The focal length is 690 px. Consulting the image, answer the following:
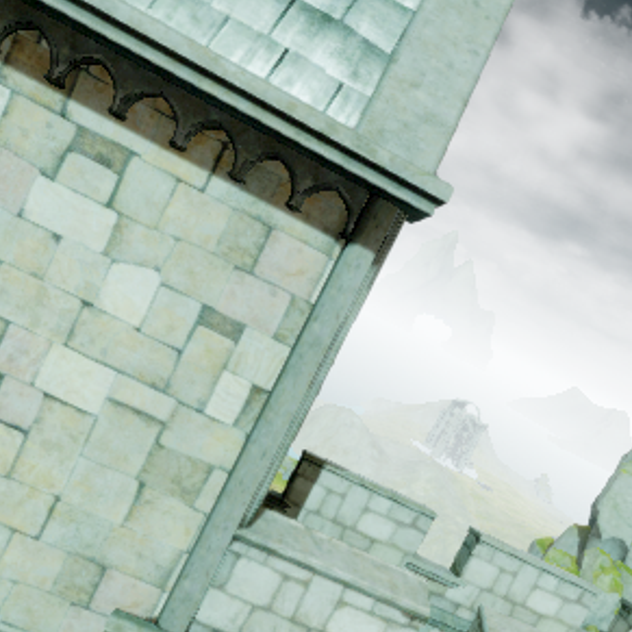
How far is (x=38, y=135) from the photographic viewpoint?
21.5ft

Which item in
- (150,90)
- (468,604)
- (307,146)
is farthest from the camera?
(468,604)

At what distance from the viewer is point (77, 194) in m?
6.59

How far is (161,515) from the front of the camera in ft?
22.3

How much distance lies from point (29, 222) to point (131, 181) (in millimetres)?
969

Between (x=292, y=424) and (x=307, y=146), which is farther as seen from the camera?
(x=292, y=424)

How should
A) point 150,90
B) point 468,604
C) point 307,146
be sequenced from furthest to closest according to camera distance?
point 468,604
point 150,90
point 307,146

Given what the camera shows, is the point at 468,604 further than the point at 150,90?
Yes

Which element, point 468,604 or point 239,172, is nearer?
point 239,172

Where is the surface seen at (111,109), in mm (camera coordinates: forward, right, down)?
(6426, -1700, -1734)

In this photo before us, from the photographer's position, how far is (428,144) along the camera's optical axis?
6.01 meters

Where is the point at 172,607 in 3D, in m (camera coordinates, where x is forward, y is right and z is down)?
(6.81, -1.38, 2.89)

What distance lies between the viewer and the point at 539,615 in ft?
34.0

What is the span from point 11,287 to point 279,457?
285 cm

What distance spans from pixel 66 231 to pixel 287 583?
393 centimetres

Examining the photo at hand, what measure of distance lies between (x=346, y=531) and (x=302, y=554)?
11.7 feet

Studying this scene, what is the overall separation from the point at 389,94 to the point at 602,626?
4500 cm

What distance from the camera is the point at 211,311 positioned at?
6661mm

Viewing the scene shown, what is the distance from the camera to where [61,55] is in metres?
6.45

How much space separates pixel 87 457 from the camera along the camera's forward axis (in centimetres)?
677

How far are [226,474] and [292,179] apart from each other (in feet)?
9.39

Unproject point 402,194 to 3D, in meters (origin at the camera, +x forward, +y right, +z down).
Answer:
(5.90, 0.76, -1.00)

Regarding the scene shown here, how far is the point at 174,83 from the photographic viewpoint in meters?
6.35
